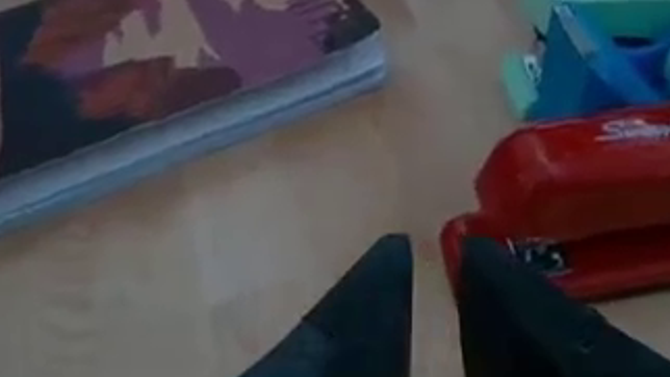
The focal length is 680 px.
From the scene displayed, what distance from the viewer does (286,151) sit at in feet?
0.99

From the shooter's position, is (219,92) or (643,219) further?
(219,92)

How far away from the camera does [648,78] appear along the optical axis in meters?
0.25

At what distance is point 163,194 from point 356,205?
8.5cm

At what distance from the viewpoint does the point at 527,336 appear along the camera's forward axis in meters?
0.07

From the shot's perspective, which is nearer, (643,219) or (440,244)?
(643,219)

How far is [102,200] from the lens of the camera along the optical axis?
29.7 centimetres

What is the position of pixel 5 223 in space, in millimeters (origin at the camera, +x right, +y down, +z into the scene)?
(-139, 15, 293)

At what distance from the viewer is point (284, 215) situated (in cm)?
28.0

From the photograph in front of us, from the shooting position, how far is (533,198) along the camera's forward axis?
0.664ft

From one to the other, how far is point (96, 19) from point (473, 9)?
0.640 ft

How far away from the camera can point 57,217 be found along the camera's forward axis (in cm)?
29.5

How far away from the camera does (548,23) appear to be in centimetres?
24.4

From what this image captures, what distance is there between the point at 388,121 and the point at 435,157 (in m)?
0.03

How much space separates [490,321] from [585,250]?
155 millimetres

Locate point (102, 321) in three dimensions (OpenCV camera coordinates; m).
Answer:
(-0.087, 0.050, 0.261)

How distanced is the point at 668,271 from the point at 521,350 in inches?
7.08

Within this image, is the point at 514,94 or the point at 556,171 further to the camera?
the point at 514,94

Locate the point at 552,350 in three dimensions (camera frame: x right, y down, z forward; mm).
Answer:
(22, 16, 68)

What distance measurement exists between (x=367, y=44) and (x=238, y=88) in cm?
6.2

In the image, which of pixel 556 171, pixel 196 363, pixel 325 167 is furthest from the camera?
pixel 325 167

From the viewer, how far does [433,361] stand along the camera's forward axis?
0.767 ft

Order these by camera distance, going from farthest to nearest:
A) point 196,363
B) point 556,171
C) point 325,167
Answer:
point 325,167 → point 196,363 → point 556,171
